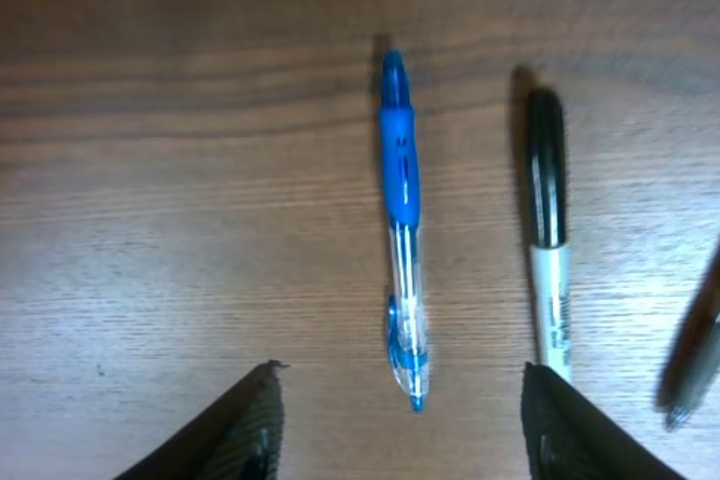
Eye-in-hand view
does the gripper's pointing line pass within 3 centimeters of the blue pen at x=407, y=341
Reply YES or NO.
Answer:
NO
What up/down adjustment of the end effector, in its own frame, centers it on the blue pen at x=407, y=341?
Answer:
The gripper should go 5.3 centimeters down.
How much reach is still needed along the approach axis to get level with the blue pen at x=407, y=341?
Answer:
The blue pen at x=407, y=341 is 7.8 centimeters ahead.
